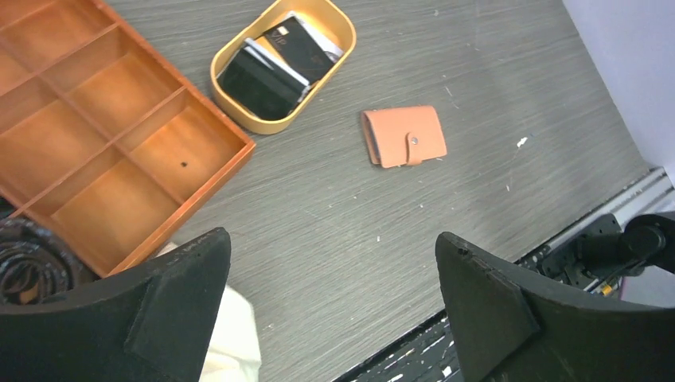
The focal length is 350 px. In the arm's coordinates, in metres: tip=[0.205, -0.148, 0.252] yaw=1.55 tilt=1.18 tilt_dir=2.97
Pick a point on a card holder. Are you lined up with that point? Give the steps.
Card holder: at (401, 129)
Going straight down, the gripper lands at: (257, 268)
Error right in the picture: about 0.168 m
Error up in the picture: about 0.179 m
Picture right, in the arm's axes = (cos(yaw), sin(yaw)) = (cos(1.55), sin(1.55)) = (0.021, 1.000)
Picture up, in the arm's axes = (-sin(yaw), cos(yaw)) = (-1.000, 0.021)
Move = error right * picture right + error up * picture up = 0.168 * (0.021, 1.000) + 0.179 * (-1.000, 0.021) = (-0.175, 0.172) m
Goal = tip + move = (0.205, -0.148) + (-0.175, 0.172) = (0.030, 0.024) m
Distance to move = sqrt((-0.175)^2 + 0.172^2) = 0.245 m
Lined up (within 0.02 m)? 0.245 >= 0.02, so no
